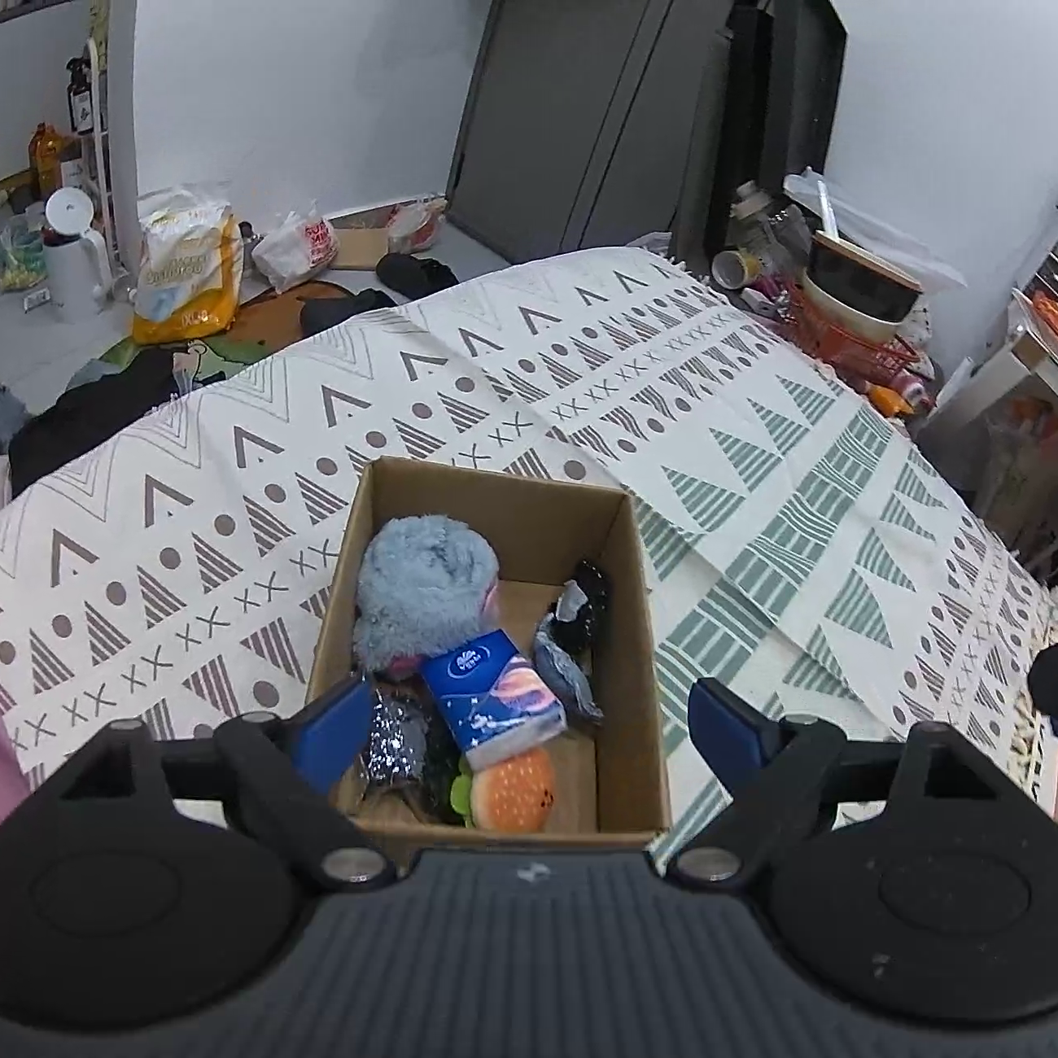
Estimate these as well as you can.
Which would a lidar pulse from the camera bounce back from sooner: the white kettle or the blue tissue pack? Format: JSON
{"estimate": "the blue tissue pack"}
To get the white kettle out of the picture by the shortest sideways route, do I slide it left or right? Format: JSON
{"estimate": "left"}
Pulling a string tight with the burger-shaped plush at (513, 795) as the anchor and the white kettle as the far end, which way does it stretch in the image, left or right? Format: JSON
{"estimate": "left"}
